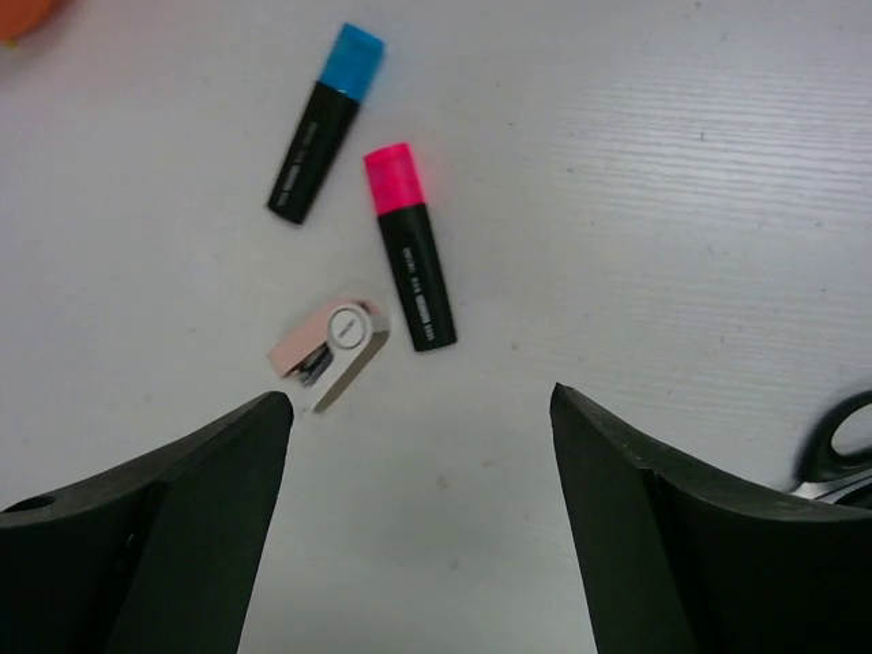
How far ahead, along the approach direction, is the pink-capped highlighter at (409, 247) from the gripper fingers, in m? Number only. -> 0.13
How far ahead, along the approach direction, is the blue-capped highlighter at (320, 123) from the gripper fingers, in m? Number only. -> 0.18
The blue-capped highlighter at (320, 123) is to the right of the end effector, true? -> No
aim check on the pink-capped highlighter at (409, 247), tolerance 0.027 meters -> No
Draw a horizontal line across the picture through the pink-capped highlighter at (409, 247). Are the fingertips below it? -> Yes
